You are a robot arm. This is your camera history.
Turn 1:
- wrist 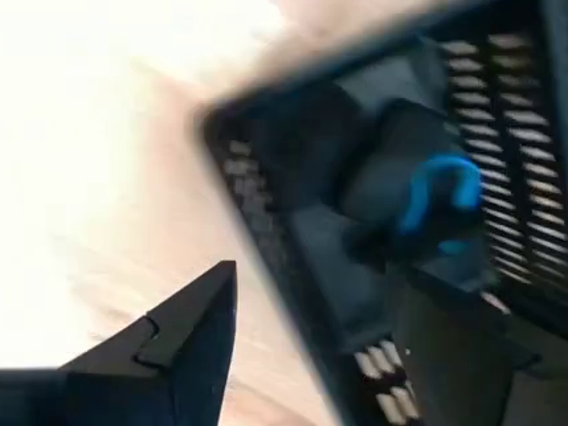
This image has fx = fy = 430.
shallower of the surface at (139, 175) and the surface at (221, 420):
the surface at (139, 175)
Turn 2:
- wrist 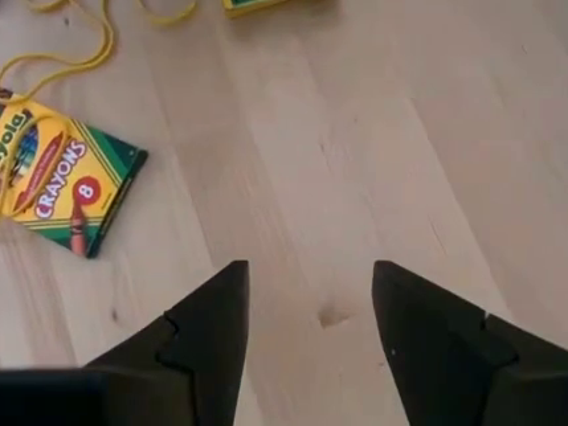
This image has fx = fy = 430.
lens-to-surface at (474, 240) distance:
234 mm
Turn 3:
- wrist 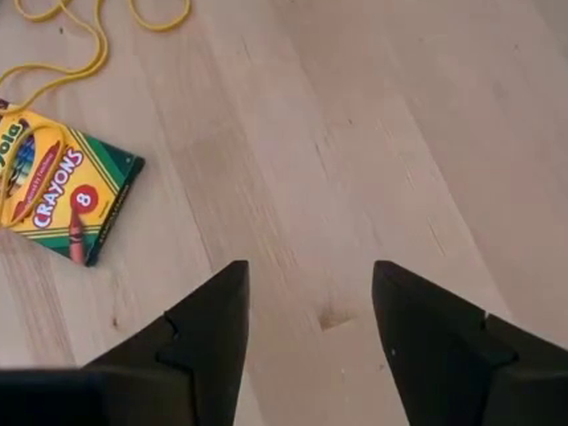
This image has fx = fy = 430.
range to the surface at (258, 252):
246 mm
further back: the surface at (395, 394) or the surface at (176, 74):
the surface at (176, 74)
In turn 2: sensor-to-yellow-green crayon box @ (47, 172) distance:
256 mm
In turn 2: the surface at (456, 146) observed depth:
244 mm
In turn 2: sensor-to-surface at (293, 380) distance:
232 mm
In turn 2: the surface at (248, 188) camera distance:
252 mm
